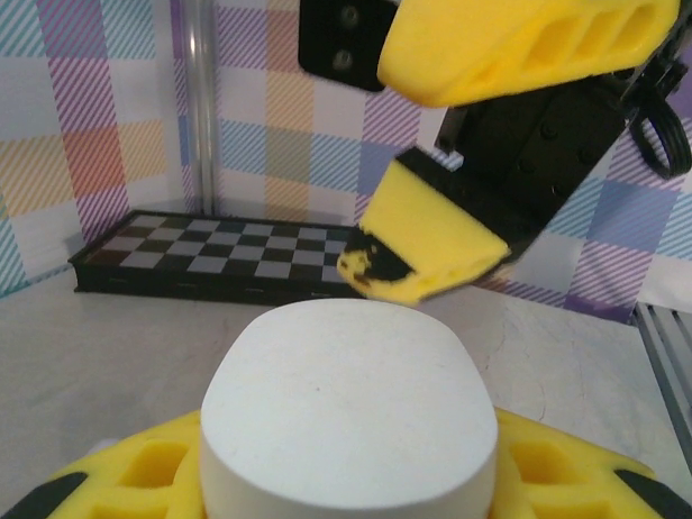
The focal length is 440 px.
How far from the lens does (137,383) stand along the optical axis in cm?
40.0

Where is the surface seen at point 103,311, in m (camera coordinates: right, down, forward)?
(-0.275, 0.059, 0.497)

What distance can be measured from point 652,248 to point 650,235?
1.9 cm

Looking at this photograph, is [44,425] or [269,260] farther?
[269,260]

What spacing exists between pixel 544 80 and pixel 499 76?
1.4 centimetres

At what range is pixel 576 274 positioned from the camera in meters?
0.65

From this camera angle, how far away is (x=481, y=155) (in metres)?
0.17

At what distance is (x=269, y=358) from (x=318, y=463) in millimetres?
20

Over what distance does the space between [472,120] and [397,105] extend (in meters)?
0.52

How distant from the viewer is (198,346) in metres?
0.46

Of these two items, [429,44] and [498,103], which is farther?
[498,103]

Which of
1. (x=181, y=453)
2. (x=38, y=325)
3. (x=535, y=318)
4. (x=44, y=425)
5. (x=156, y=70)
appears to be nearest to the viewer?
(x=181, y=453)

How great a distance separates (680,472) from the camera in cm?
36.0

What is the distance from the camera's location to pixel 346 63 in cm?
18.3

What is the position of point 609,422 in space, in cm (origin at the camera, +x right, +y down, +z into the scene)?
(24.4, 15.1, 40.5)

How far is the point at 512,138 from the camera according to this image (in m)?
0.16

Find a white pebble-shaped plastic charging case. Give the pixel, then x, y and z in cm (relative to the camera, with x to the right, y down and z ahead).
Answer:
[348,420], at (0.0, 1.9, 5.2)

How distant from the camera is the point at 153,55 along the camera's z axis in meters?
0.67
